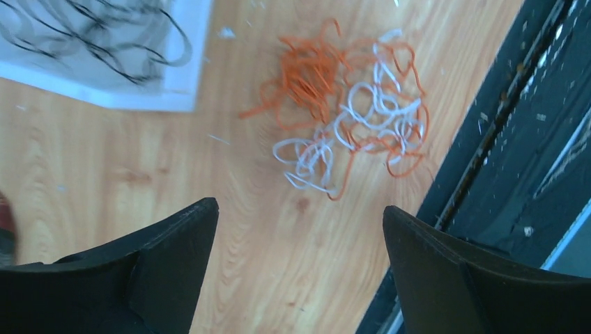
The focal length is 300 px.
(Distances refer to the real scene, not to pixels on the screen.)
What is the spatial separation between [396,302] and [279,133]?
0.846ft

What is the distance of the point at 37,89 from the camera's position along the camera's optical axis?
0.889ft

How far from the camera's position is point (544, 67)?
0.26m

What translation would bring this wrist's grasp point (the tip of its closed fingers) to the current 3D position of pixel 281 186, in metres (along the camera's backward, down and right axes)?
(-0.153, -0.002, -0.019)

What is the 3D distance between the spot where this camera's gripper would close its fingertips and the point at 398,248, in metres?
0.05

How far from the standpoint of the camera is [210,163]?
11.57 inches

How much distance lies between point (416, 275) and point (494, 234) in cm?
26.9

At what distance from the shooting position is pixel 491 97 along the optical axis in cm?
27.5

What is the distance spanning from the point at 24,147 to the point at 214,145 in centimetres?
18.7

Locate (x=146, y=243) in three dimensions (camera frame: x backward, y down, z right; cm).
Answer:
(-8.8, 2.2, -4.6)

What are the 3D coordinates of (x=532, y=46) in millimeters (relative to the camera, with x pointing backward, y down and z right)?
(-258, -107, 201)

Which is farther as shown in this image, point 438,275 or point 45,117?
point 45,117

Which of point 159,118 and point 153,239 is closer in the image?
point 153,239

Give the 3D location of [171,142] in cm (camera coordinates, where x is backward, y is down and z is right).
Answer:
(-28.7, -2.6, -12.4)

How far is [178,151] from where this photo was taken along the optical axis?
29.0 centimetres

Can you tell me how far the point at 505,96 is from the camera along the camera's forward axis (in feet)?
0.90

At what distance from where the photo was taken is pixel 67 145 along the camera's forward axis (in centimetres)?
28.9

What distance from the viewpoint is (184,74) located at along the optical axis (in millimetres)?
227

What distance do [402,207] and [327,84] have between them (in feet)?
0.48

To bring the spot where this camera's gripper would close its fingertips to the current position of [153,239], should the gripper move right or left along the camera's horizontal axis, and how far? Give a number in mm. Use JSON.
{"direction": "left", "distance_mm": 44}

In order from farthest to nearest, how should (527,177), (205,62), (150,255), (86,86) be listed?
1. (527,177)
2. (205,62)
3. (86,86)
4. (150,255)

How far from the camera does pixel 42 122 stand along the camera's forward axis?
11.09 inches

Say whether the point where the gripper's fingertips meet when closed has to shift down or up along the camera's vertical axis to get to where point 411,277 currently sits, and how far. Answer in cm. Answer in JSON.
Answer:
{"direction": "down", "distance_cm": 2.0}

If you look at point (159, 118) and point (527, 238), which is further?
point (527, 238)

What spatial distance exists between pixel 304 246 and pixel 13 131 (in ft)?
1.00

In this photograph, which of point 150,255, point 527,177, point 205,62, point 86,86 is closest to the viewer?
point 150,255

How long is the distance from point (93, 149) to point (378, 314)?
367 mm
